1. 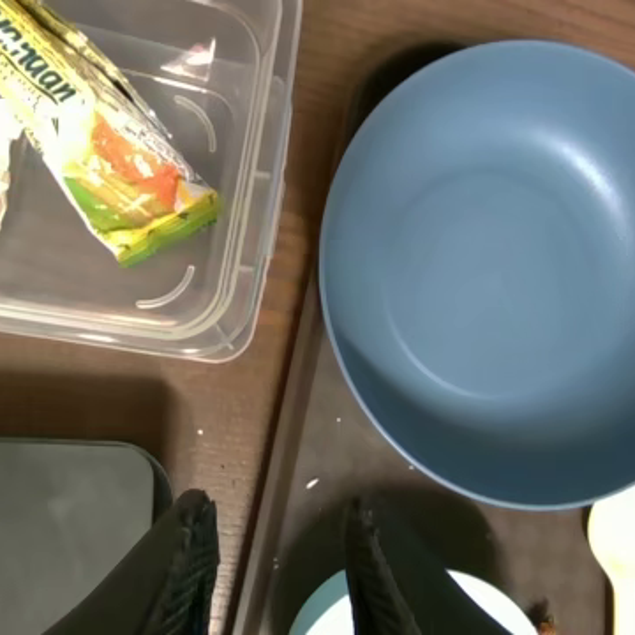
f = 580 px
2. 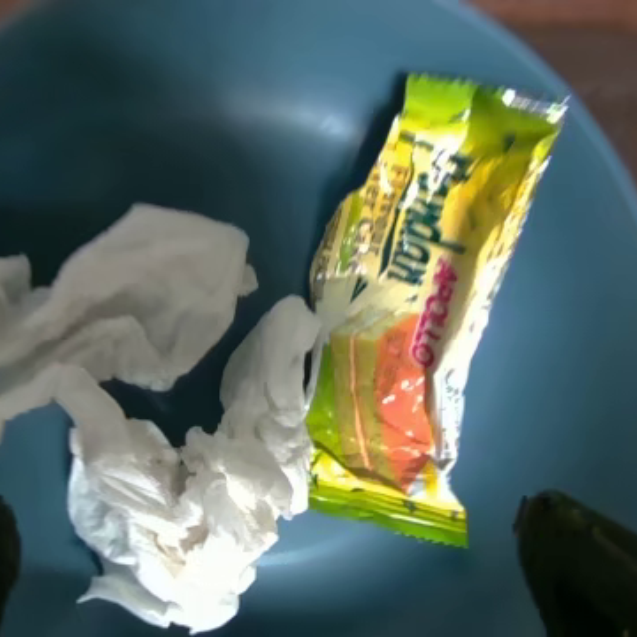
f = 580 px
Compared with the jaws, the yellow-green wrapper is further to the right in the image.
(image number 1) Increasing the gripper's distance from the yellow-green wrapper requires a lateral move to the right.
